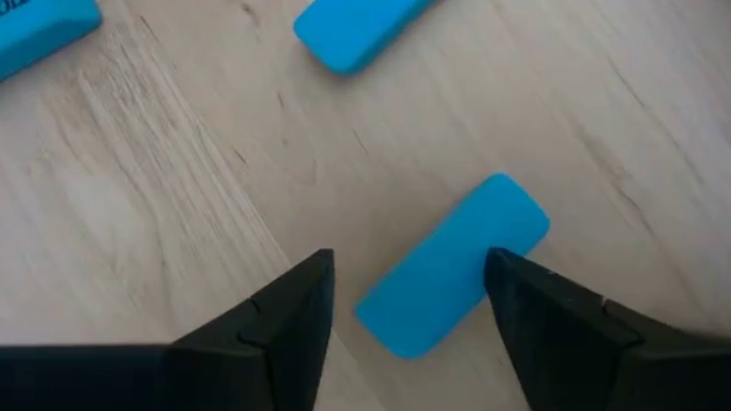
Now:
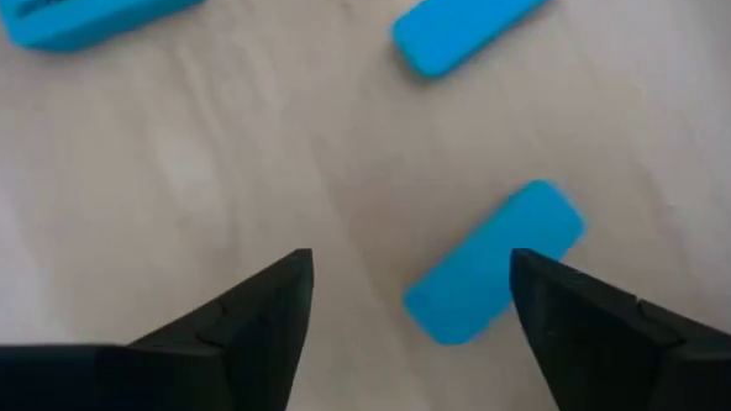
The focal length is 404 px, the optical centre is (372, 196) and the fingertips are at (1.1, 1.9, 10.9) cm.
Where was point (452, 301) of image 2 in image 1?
[406, 311]
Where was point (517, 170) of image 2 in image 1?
[464, 167]
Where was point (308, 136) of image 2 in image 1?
[227, 154]
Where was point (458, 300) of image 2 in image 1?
[413, 309]
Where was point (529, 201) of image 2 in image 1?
[489, 196]
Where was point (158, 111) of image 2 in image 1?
[64, 147]
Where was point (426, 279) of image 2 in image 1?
[379, 288]
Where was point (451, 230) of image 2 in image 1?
[402, 233]
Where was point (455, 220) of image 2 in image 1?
[404, 222]
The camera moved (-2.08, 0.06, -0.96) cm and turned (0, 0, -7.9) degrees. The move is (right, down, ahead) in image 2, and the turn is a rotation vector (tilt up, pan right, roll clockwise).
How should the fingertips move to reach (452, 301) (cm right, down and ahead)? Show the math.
Match in image 1: (406, 311)
Lens distortion: small
Corrected for the turn = (406, 311) rotated by (0, 0, 7.9) degrees = (390, 315)
Parallax in x = 390 - 452 = -62 px
Pixels from centre = 390 - 372 = 18 px
Depth = (focal length * move right - pixels from centre * move ahead) / parallax = (404 * (-2.08) - 18 * (-0.96)) / (-62) = (-840.32 - (-17.28)) / (-62) = -823.04 / (-62) = 13.3 cm
Right of the camera = (x - centre x) * depth / focal length = (452 - 372) * 13.3 / 404 = 2.6 cm
Down from the camera = (y - centre y) * depth / focal length = (301 - 196) * 13.3 / 404 = 3.5 cm
Offset = (right, down, depth) - fingertips = (2.6, 3.5, 13.3) - (1.1, 1.9, 10.9) = (1.5, 1.6, 2.4) cm
Between the fingers? no
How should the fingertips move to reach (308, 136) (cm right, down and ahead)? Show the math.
Match in image 1: (227, 154)
Lens distortion: small
Corrected for the turn = (227, 154) rotated by (0, 0, 7.9) degrees = (234, 134)
Parallax in x = 234 - 308 = -74 px
Pixels from centre = 234 - 372 = -138 px
Depth = (focal length * move right - pixels from centre * move ahead) / parallax = (404 * (-2.08) - (-138) * (-0.96)) / (-74) = (-840.32 - 132.48) / (-74) = -972.8 / (-74) = 13.1 cm
Right of the camera = (x - centre x) * depth / focal length = (308 - 372) * 13.1 / 404 = -2.1 cm
Down from the camera = (y - centre y) * depth / focal length = (136 - 196) * 13.1 / 404 = -1.9 cm
Offset = (right, down, depth) - fingertips = (-2.1, -1.9, 13.1) - (1.1, 1.9, 10.9) = (-3.2, -3.8, 2.2) cm
Between the fingers? no
